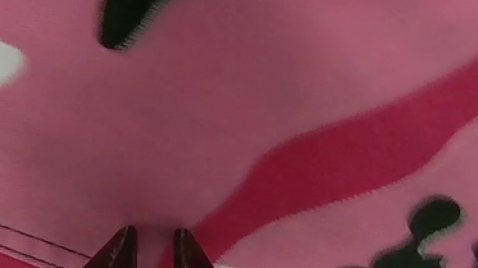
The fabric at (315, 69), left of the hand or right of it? Right.
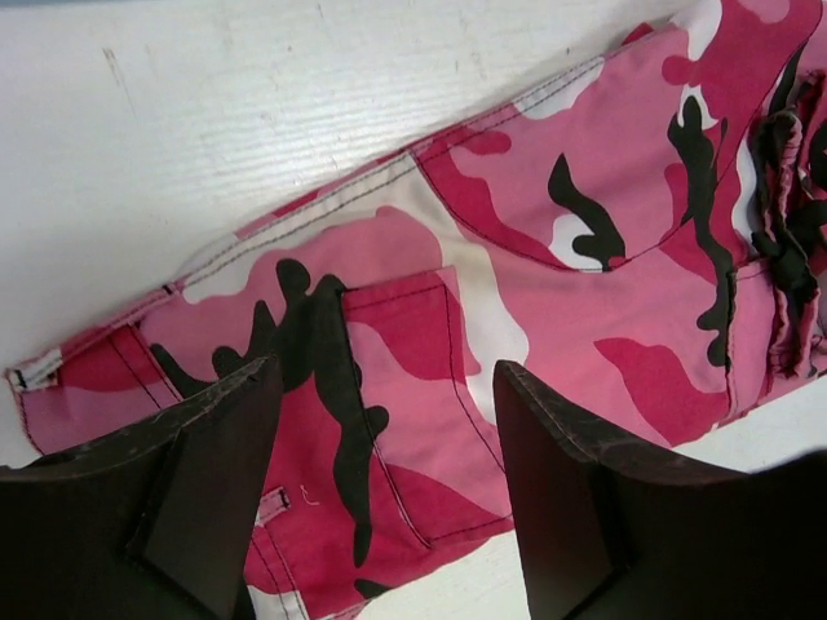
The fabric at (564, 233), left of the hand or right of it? Right.
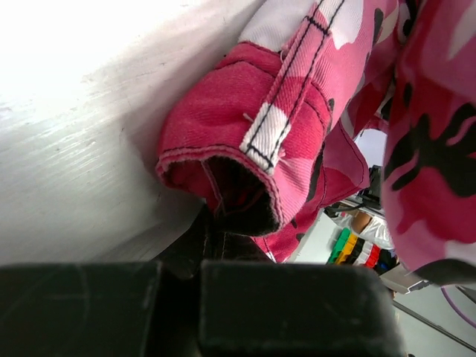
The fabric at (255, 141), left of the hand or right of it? Right.
